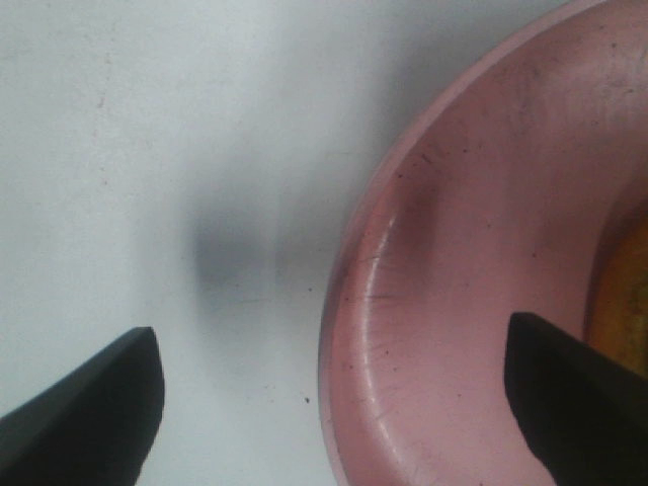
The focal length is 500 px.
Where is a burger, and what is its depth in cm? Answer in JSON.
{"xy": [630, 293], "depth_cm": 15.4}
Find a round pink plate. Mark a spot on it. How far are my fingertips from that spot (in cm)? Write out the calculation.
Where the fingertips would meet: at (325, 355), depth: about 12.0 cm
Round pink plate: at (455, 304), depth: about 16.2 cm
Ahead = object depth - fingertip depth = 16.2 - 12.0 = 4.2 cm
Right of the fingertips: about 4.1 cm
Down from the fingertips: about -0.6 cm
Total distance = sqrt(ahead^2 + right^2 + down^2) = sqrt(4.2^2 + 4.1^2 + (-0.6)^2) = 5.9 cm
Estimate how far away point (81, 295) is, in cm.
15.5
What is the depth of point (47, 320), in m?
0.156
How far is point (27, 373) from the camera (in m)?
0.159
